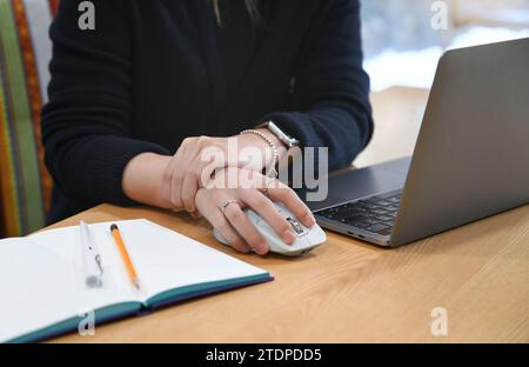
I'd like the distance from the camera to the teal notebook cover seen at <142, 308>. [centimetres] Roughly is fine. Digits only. 74
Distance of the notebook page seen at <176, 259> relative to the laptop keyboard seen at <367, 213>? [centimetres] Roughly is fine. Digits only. 21
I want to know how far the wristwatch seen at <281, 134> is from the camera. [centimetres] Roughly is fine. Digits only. 103
